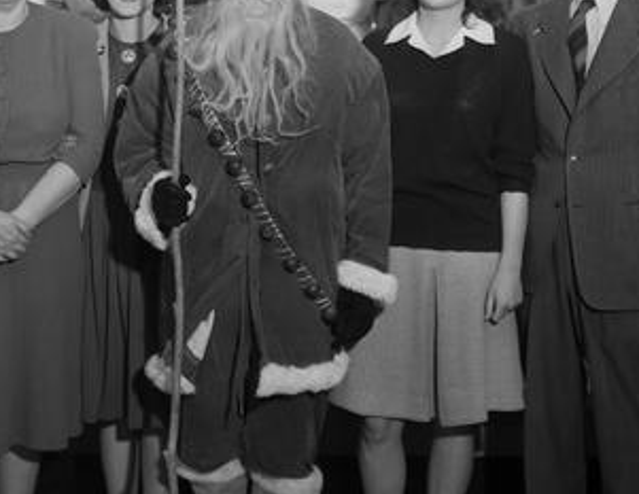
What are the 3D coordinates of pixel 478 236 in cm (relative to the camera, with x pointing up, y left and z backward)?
(3, -37, -373)

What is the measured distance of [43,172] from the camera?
3.62m

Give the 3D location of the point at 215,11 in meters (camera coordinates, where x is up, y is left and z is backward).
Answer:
(0.52, 0.23, -3.51)

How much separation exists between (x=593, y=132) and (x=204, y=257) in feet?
3.14

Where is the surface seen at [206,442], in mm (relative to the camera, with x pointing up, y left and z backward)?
(-435, 251, -3553)

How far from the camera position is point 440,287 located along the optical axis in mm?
3747

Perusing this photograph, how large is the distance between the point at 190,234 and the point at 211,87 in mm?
326

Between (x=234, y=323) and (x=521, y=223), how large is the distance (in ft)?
2.40

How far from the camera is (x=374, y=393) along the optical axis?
3.80 metres

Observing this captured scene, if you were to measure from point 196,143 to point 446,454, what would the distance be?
1.00 metres

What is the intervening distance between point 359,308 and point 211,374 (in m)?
0.36

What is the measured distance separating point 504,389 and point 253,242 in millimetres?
759

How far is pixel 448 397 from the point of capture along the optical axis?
3773mm

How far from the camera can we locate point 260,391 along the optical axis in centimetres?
350

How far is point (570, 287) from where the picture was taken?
12.4 feet

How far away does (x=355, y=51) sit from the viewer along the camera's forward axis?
11.6 feet

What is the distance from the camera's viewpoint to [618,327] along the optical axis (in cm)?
375

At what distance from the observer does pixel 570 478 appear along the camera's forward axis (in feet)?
12.8
